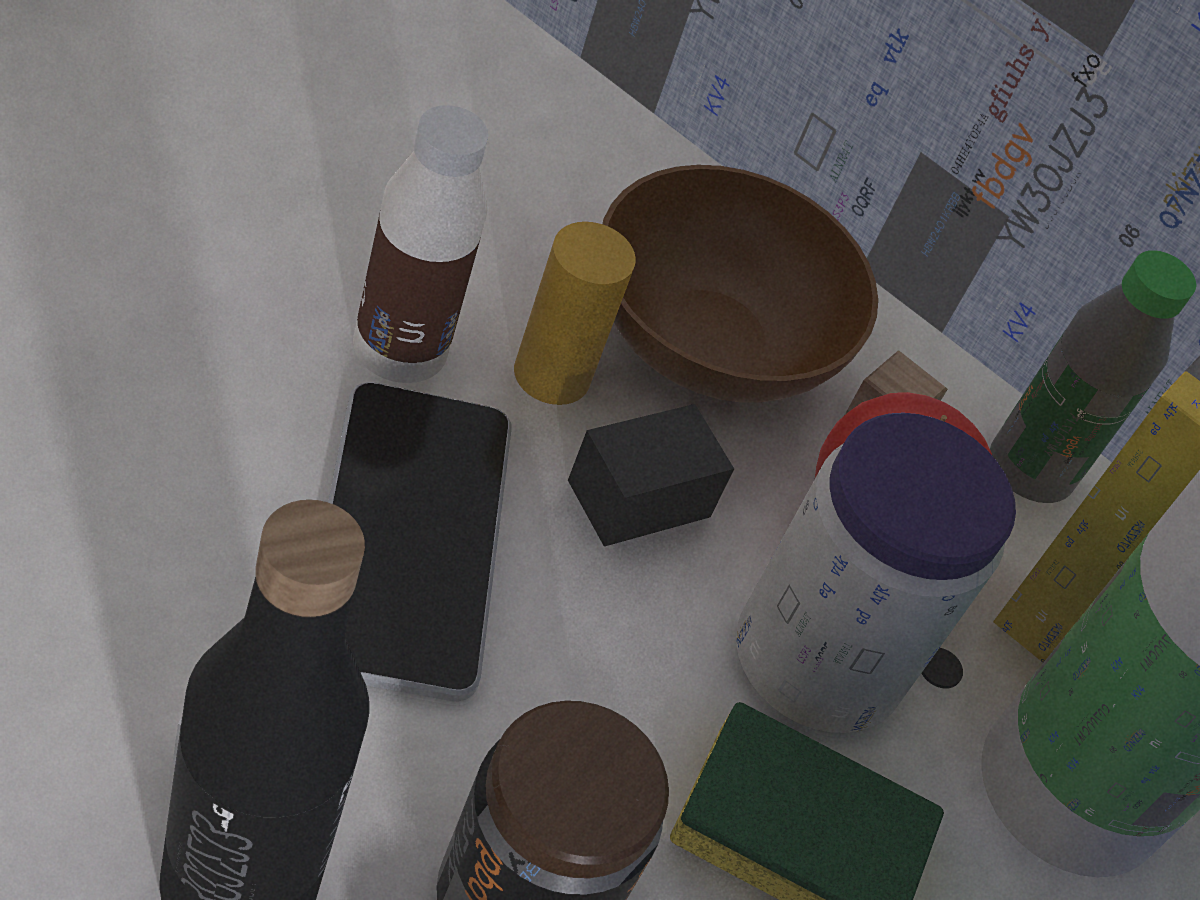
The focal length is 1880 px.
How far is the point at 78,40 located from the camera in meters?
0.979

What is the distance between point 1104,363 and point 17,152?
533 mm

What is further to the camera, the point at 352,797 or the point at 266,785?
the point at 352,797

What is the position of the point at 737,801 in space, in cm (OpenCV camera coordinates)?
(5.6, 14.4, 76.7)

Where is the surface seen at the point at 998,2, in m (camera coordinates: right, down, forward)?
(0.253, -0.284, 1.189)

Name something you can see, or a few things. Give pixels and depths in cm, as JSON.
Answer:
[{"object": "jar", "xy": [559, 810], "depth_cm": 65.4}]

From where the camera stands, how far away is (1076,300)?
127.1 centimetres

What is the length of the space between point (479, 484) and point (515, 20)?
0.343 meters

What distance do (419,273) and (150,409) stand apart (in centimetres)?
13.7

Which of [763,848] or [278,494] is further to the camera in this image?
[278,494]

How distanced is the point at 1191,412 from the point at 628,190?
309 millimetres

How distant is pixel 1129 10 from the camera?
3.721ft

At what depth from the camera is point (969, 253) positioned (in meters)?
1.308

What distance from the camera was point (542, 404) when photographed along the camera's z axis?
2.966 ft

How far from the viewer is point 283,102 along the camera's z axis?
0.988m

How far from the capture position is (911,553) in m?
0.725

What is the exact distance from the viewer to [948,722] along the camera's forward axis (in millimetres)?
847

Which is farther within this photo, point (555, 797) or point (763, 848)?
point (763, 848)
